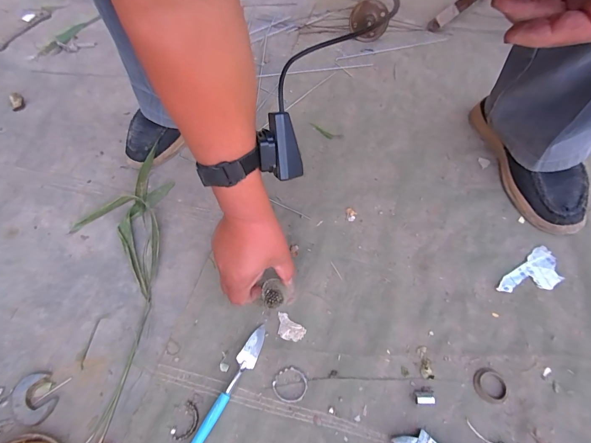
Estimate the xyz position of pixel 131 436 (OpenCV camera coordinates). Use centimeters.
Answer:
(-18.5, 24.2, 36.3)

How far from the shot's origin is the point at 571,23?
8.01 inches

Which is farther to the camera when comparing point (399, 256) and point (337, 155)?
point (337, 155)

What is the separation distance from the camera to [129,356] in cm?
40.6

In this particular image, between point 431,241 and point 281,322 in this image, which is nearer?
point 281,322

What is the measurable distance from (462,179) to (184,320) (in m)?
0.482

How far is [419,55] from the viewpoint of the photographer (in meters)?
0.726

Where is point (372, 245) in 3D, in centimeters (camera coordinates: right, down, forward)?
(11.4, 3.6, 49.4)

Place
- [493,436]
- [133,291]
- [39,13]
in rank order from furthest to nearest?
[39,13] > [133,291] > [493,436]

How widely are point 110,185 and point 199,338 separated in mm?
317

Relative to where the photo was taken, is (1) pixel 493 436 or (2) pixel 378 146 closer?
(1) pixel 493 436

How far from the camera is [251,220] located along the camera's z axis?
0.363 m

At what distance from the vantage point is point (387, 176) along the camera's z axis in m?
0.561

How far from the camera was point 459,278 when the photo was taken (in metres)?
0.457

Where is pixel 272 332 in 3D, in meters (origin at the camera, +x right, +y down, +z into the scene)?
(-0.030, 0.143, 0.423)

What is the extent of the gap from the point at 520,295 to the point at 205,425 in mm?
423

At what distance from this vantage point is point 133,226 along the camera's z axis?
0.503 meters

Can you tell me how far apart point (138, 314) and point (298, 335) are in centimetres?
21.9

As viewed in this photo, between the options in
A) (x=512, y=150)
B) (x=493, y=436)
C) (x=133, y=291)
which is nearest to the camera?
(x=493, y=436)

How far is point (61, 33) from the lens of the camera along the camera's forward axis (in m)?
0.822

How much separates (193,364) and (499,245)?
449mm

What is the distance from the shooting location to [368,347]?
1.348ft
